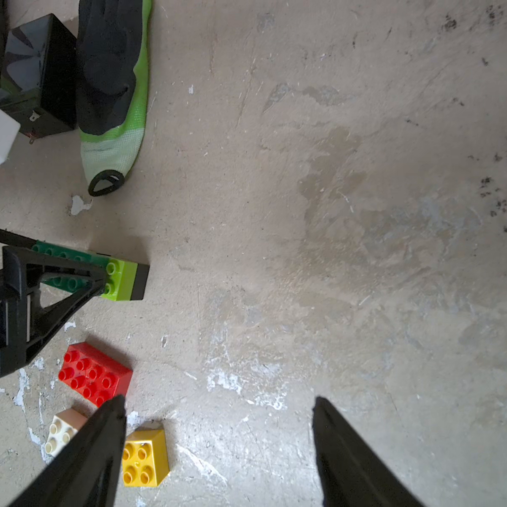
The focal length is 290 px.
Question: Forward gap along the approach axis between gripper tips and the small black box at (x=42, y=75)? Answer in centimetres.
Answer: ~26.6cm

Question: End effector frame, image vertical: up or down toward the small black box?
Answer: Up

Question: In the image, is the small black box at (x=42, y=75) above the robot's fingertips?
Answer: Yes

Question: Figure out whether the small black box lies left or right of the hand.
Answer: Left

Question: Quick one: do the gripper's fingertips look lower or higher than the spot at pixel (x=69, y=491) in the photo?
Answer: Higher

